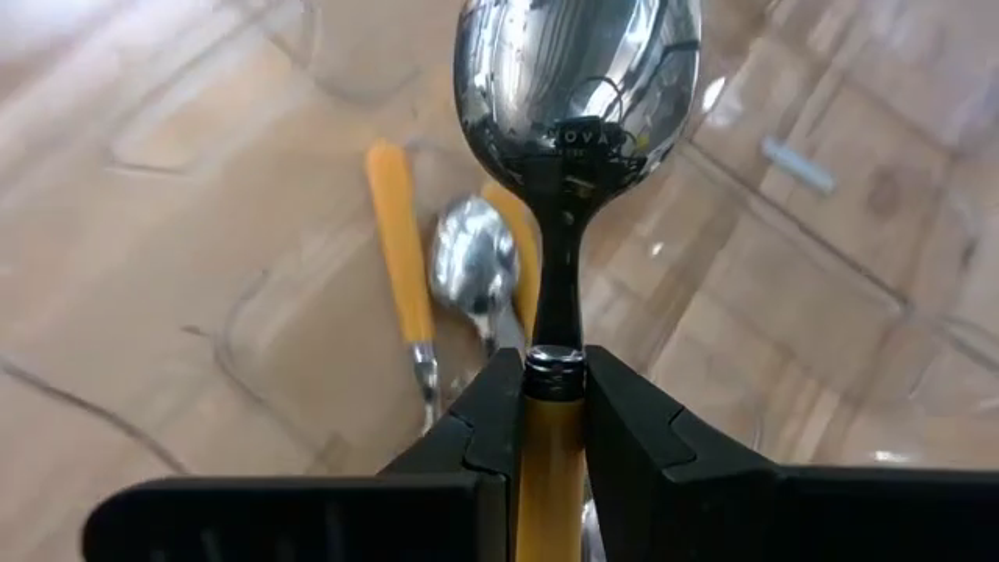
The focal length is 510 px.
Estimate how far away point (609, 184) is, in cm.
9.8
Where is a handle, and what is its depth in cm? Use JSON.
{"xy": [391, 180], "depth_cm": 24.1}
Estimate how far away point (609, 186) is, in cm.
9.9
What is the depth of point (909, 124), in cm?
30.9
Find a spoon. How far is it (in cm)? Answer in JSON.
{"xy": [473, 255], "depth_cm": 23.0}
